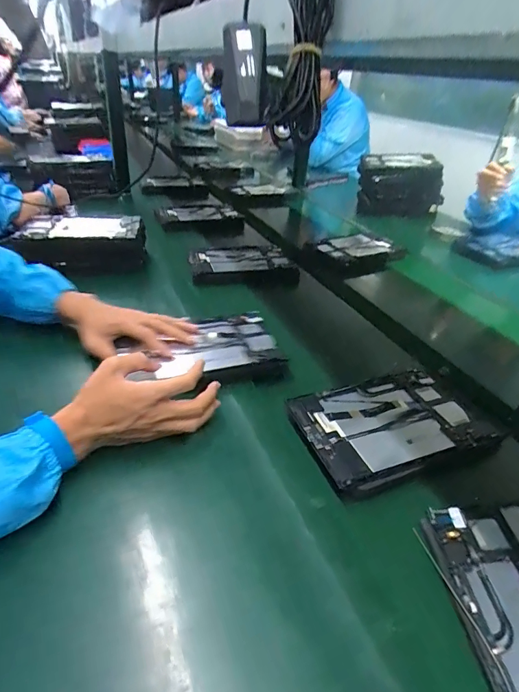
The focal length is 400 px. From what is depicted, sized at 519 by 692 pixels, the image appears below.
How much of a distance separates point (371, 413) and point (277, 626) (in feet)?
0.94

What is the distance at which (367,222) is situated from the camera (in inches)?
54.60

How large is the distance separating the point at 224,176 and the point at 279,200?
56.0 centimetres

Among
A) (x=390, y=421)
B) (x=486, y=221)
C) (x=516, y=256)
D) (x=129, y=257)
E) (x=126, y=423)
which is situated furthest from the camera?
(x=486, y=221)

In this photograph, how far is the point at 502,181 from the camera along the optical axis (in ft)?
3.35

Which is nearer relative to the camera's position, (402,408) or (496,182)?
(402,408)

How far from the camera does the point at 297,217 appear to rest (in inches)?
66.49

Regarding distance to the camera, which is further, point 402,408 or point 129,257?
point 129,257

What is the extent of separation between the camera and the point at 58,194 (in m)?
1.13

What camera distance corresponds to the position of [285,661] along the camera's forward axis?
31.8 centimetres

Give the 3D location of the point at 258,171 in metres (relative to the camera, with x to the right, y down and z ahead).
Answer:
(-0.005, -0.888, 2.048)

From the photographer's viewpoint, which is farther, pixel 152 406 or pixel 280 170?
pixel 280 170

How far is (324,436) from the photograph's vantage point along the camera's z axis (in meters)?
0.50

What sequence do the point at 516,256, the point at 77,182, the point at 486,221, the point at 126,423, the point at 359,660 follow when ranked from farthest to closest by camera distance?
the point at 77,182, the point at 486,221, the point at 516,256, the point at 126,423, the point at 359,660

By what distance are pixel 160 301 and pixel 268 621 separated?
2.661ft

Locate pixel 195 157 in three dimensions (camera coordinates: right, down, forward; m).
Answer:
(-0.392, -1.149, 2.458)

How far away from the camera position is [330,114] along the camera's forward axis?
177.7cm

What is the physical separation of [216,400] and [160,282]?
57.4cm

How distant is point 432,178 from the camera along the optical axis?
1.28 meters

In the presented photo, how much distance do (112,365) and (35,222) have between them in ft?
2.02

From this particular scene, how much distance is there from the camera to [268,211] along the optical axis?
1622 mm

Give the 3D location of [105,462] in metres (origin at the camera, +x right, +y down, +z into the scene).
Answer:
(-0.171, 0.129, 0.448)

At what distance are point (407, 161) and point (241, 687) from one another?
4.565 ft
